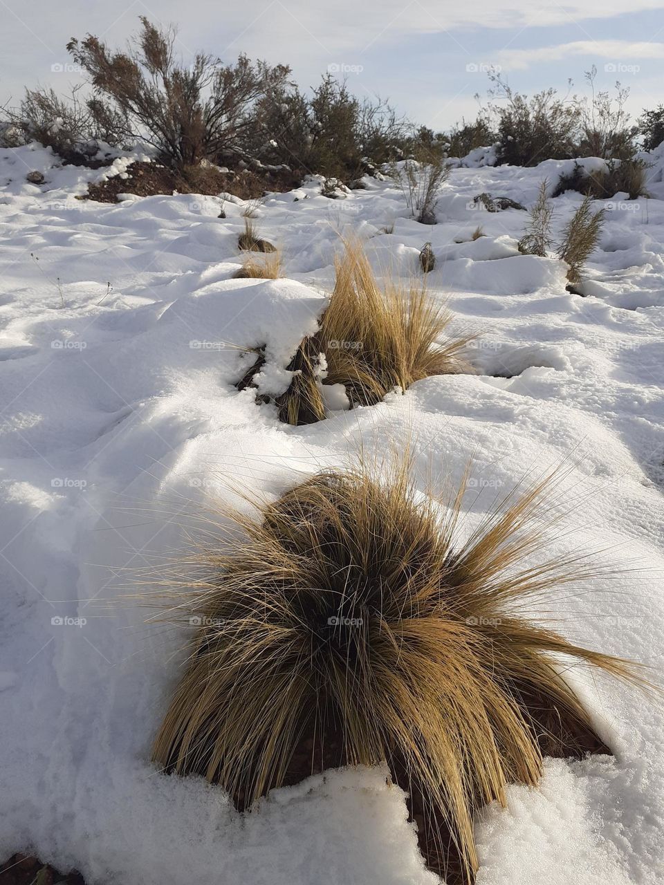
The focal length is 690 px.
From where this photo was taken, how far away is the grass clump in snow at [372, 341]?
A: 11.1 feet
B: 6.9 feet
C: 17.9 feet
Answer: B
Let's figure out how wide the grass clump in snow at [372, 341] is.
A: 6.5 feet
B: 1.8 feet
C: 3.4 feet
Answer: B
